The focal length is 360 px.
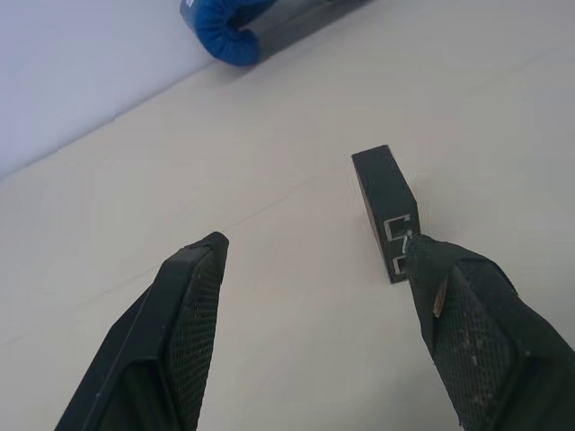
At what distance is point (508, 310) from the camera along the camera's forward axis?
0.061 m

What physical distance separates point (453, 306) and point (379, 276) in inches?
4.38

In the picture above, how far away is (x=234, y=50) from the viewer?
1.461 ft

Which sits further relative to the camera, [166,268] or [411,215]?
[411,215]

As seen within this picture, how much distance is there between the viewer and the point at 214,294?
8.9 centimetres

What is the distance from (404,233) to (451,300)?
93mm

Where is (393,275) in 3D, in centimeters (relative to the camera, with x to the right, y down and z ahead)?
(5.3, 2.9, 17.6)

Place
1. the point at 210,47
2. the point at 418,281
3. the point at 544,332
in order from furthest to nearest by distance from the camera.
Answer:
1. the point at 210,47
2. the point at 418,281
3. the point at 544,332

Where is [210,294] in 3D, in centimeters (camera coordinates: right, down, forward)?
(-1.8, 1.8, 8.4)

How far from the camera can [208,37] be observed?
1.405 ft

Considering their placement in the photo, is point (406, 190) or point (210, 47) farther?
point (210, 47)

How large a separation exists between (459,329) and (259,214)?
210 mm

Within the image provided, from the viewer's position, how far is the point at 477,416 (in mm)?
65

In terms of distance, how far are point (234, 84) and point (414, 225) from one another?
0.394 m

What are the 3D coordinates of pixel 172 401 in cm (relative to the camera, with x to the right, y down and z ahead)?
(-2.0, 3.3, 6.2)

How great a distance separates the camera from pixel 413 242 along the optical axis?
0.095 metres

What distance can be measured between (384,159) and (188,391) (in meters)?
0.146

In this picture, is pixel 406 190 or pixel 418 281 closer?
pixel 418 281

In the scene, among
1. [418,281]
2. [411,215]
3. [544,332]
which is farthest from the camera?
[411,215]

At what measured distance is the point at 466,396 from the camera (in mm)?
69

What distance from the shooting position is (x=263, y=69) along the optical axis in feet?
1.555

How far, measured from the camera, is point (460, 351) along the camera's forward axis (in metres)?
0.070
